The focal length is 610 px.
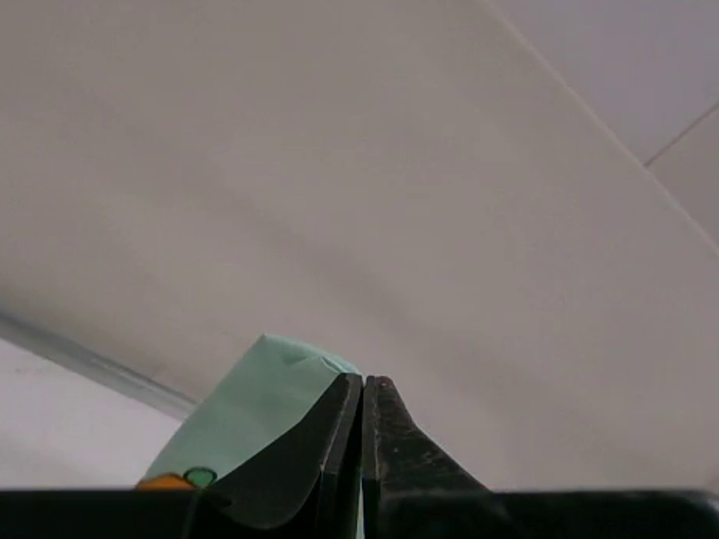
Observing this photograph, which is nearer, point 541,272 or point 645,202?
point 645,202

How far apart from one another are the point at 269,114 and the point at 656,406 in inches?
24.70

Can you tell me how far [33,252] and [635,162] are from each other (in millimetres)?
621

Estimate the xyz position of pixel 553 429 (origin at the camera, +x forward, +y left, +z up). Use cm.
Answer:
(81.4, -26.9, -22.1)

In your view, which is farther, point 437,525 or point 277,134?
point 277,134

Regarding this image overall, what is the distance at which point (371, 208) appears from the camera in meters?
0.618

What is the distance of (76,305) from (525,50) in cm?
53.1

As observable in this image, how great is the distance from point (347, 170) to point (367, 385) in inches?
18.84

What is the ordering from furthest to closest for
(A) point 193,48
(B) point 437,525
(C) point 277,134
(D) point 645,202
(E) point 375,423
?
(D) point 645,202
(C) point 277,134
(A) point 193,48
(E) point 375,423
(B) point 437,525

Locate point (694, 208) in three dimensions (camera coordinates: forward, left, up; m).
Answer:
(0.652, -0.367, 0.066)

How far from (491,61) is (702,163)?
0.266 m

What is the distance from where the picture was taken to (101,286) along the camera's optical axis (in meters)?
0.667

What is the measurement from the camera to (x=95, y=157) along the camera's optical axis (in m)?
0.584

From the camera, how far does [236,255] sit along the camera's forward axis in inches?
25.48

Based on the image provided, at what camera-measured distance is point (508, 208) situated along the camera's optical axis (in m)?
0.622

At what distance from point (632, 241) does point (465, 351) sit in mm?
227

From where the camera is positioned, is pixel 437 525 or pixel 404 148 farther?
pixel 404 148

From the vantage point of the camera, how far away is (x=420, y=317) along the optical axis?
69.8 cm

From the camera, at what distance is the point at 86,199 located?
0.609 meters

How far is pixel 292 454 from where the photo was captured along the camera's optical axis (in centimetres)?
9.1

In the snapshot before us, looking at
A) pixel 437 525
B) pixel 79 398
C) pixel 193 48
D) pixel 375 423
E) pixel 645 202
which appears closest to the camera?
pixel 437 525

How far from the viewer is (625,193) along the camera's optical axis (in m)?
0.615

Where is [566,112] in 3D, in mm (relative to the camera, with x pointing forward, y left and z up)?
(570, -193, 145)
